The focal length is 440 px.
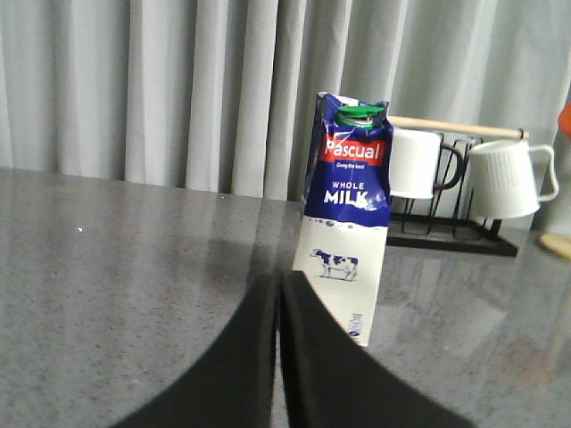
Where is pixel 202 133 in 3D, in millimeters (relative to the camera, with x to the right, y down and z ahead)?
(-143, -105, 754)

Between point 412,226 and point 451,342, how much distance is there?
12.68 inches

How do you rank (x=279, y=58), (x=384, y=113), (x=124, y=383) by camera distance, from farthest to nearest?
(x=279, y=58) > (x=384, y=113) > (x=124, y=383)

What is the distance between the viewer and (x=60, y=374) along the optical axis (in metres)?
0.29

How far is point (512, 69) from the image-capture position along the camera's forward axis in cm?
73.4

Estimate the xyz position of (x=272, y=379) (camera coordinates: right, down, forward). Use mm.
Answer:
(-3, 35, 84)

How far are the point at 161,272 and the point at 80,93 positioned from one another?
0.43 meters

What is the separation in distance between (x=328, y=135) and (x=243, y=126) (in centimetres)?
44.9

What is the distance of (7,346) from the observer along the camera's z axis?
0.31 metres

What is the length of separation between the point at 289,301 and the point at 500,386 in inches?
12.57

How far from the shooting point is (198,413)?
61mm

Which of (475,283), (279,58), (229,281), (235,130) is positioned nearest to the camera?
(229,281)

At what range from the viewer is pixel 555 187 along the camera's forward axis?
24.00 inches

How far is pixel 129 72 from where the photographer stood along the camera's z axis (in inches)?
28.45

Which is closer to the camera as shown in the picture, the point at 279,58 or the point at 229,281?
the point at 229,281

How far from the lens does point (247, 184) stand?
77.7 centimetres

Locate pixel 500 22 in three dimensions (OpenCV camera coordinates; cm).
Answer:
(35.1, -28.1, 72.3)

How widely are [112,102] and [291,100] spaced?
0.31 meters

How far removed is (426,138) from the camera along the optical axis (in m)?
0.58

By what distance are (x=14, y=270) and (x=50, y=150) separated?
421mm

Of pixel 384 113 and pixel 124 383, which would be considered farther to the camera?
pixel 384 113

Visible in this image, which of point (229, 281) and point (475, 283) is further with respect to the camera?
point (475, 283)

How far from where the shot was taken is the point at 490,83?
747 mm
